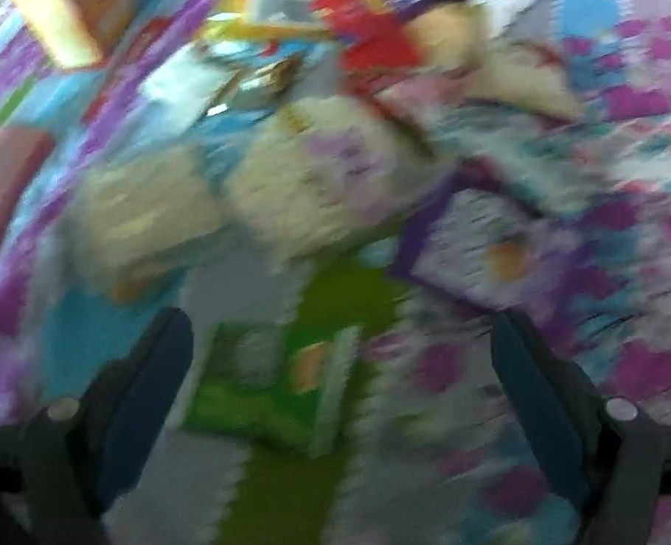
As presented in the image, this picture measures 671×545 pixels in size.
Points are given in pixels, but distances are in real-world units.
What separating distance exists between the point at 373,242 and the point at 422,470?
0.308 feet

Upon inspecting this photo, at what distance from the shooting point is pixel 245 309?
0.194m

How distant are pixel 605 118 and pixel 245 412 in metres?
0.209

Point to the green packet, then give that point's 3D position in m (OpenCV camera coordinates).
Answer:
[269, 384], at (-0.026, 0.044, 0.173)

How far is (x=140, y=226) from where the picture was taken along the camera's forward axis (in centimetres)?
21.0

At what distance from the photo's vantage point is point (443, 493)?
13.1cm

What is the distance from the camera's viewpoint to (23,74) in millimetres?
393

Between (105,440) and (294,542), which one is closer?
(105,440)

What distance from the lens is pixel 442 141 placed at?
18.4 cm

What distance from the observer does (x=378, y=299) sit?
0.178 m

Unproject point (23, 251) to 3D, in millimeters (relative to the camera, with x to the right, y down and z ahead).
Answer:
(-189, -5, 227)

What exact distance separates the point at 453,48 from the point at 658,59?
0.125 m

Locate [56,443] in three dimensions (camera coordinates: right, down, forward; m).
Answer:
(-0.048, 0.032, 0.064)

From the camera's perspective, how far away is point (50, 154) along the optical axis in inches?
11.51

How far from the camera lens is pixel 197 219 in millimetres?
209

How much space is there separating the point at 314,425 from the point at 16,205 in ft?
0.890

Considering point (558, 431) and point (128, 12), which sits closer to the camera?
point (558, 431)
